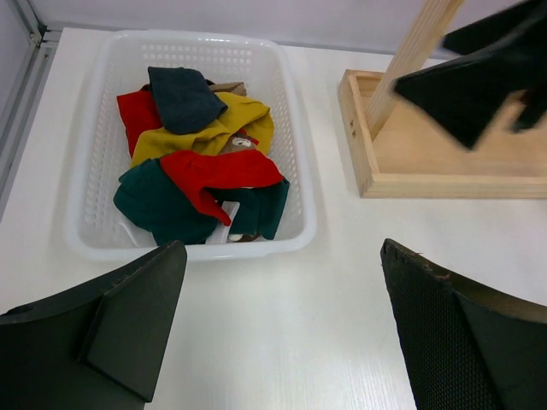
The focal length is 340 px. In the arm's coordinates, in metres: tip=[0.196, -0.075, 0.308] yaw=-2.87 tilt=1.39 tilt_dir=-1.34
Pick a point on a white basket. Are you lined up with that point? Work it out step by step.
White basket: at (99, 232)
Where the gripper would land if lowered vertically: (241, 341)
Error right in the image ≈ -0.168 m
Error up in the image ≈ 0.100 m
Image right, in the arm's axes = (cos(yaw), sin(yaw)) = (cos(-2.87), sin(-2.87)) = (-0.963, -0.268)
Image up, in the arm's axes = (-sin(yaw), cos(yaw)) = (0.268, -0.963)
Move = error right × image right + error up × image up = -0.168 × (-0.963, -0.268) + 0.100 × (0.268, -0.963) = (0.189, -0.051) m
Goal = tip + move = (0.196, -0.075) + (0.189, -0.051) = (0.385, -0.126) m
Length of the move = √(0.189² + (-0.051)²) = 0.196 m
Lined up (within 0.02 m)? 0.196 ≥ 0.02, so no
